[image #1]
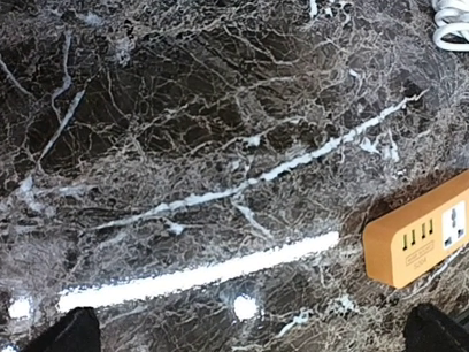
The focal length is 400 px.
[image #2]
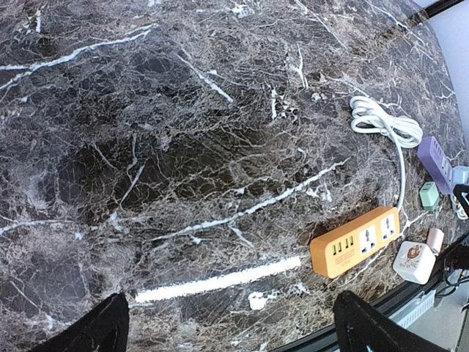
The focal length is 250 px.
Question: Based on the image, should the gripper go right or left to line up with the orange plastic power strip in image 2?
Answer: right

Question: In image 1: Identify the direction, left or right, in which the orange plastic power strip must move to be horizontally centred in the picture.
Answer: left

